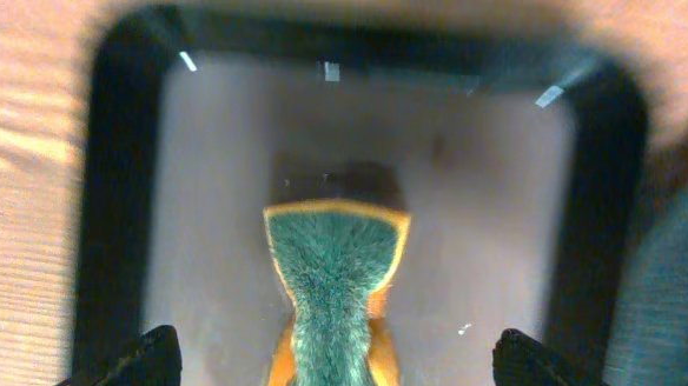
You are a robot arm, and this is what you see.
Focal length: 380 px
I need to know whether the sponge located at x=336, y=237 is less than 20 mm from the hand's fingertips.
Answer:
no
